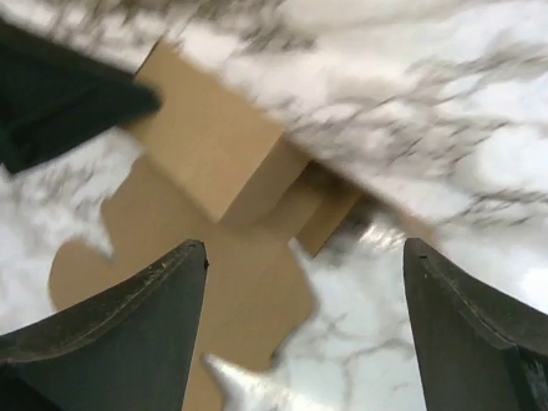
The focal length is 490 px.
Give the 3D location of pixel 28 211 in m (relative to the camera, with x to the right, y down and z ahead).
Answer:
(-0.214, 0.004, 0.447)

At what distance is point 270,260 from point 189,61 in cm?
14.4

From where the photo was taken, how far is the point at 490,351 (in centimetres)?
7.1

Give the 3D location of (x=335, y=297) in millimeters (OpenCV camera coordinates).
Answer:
(41, 60, 323)

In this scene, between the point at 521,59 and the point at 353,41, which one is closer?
the point at 521,59

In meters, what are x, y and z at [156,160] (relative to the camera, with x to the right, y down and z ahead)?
(-0.066, -0.026, 0.282)

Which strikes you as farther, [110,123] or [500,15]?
[500,15]

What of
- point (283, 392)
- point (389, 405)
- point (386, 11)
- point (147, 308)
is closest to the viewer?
point (147, 308)

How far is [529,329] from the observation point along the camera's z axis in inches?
2.97

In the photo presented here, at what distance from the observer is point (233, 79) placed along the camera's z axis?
1.285 ft

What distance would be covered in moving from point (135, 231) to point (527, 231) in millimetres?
285

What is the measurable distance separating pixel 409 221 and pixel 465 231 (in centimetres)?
3.6

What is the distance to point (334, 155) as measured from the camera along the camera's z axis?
13.55 inches

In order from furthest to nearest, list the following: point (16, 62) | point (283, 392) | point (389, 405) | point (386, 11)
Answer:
point (386, 11) → point (283, 392) → point (389, 405) → point (16, 62)

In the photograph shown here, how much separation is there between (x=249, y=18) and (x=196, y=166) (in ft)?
0.611

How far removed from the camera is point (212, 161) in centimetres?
26.5

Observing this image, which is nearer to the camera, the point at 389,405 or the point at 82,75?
the point at 82,75

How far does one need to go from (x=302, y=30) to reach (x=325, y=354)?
0.787 ft

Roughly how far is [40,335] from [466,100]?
11.77 inches

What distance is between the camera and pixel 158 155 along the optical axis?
0.924ft

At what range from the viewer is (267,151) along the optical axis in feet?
0.822

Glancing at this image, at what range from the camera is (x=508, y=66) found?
30.8 cm

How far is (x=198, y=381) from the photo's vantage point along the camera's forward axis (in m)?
0.346
